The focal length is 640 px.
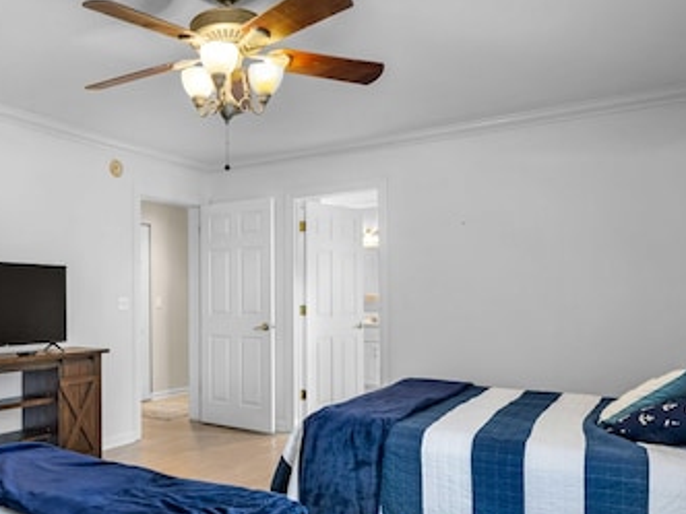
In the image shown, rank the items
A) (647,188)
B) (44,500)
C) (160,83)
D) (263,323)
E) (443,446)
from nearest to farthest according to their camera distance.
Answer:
(44,500) < (443,446) < (160,83) < (647,188) < (263,323)

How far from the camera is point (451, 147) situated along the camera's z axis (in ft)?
16.1

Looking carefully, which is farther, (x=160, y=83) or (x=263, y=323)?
(x=263, y=323)

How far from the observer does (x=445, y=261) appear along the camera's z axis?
4.87 metres

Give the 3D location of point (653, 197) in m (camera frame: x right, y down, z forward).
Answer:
(1.86, -0.36, 4.34)

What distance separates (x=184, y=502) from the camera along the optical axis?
1540mm

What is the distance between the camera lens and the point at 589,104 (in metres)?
4.40

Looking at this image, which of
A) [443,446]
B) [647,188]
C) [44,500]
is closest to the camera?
[44,500]

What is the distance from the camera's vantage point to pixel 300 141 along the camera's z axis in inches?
198

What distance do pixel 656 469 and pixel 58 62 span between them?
325 centimetres

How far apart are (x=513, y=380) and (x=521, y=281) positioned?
69cm

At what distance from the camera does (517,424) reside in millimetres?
3010

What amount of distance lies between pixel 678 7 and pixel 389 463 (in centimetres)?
234

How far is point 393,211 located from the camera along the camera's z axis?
506 cm

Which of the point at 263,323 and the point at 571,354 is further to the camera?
the point at 263,323

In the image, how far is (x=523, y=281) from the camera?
464 centimetres

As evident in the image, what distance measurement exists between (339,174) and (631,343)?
2377 millimetres

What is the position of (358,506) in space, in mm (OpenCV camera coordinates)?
(58, 1117, 2844)

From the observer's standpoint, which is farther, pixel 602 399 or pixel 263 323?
pixel 263 323

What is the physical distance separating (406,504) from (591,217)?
251 centimetres

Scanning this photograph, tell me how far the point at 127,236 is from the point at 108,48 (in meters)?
2.08

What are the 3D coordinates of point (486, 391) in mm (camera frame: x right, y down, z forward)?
(842, 824, 4048)

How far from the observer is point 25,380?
3.94 meters
